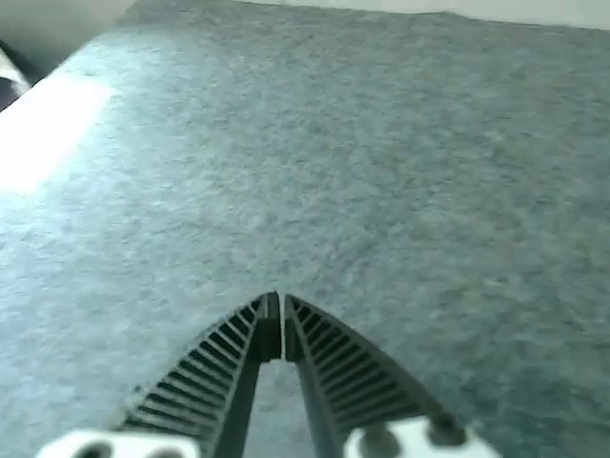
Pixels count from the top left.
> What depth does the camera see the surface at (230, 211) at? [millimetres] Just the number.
322
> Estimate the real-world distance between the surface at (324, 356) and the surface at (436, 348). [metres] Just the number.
0.163
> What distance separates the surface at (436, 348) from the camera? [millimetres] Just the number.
246
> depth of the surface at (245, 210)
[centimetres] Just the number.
32.1
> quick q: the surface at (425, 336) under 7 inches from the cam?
No
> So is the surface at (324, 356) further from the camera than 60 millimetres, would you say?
Yes
